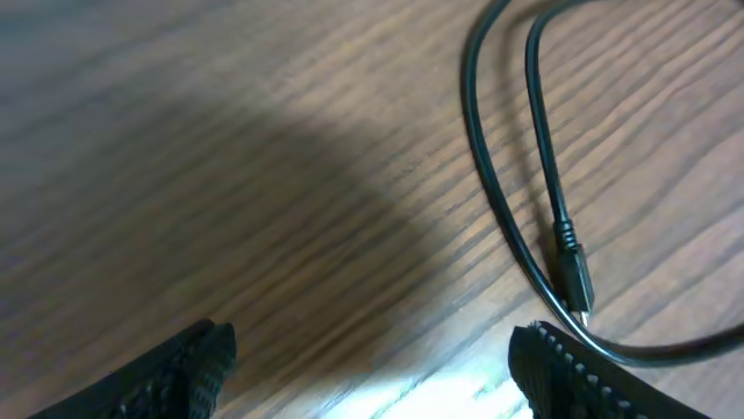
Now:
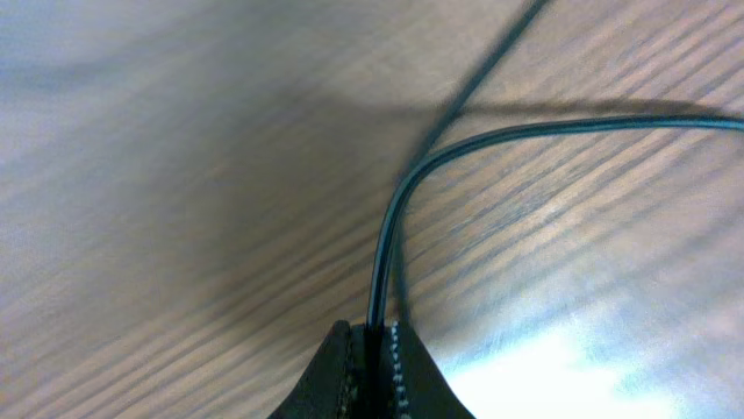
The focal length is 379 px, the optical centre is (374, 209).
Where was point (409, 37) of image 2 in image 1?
[392, 18]
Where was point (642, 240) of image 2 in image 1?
[603, 212]
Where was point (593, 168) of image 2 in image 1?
[562, 149]
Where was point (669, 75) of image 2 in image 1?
[611, 70]
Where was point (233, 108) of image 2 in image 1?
[195, 82]
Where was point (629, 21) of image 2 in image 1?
[579, 22]
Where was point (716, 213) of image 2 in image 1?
[653, 187]
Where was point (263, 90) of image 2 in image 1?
[233, 63]
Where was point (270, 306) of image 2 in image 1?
[255, 310]
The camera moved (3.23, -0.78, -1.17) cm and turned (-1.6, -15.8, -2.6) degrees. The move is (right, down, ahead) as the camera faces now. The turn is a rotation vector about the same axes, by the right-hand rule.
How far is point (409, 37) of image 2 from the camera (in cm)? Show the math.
In image 1: (392, 18)
Lens distortion: small
Without the rotation = (392, 18) rotated by (1.6, 15.8, 2.6) degrees = (512, -3)
Disparity in x = 512 − 409 = 103 px
Pixels from centre = 512 − 374 = 138 px
Depth = (focal length × move right − pixels from centre × move ahead) ÷ disparity = (379 × 3.23 − 138 × (-1.17)) ÷ 103 = (1224.17 − (-161.46)) ÷ 103 = 1385.63 ÷ 103 = 13.5 cm
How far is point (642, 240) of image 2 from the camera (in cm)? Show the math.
In image 1: (603, 212)
Lens distortion: small
Without the rotation = (603, 212) rotated by (1.6, 15.8, 2.6) degrees = (779, 217)
Disparity in x = 779 − 642 = 137 px
Pixels from centre = 779 − 374 = 405 px
Depth = (focal length × move right − pixels from centre × move ahead) ÷ disparity = (379 × 3.23 − 405 × (-1.17)) ÷ 137 = (1224.17 − (-473.85)) ÷ 137 = 1698.02 ÷ 137 = 12.4 cm
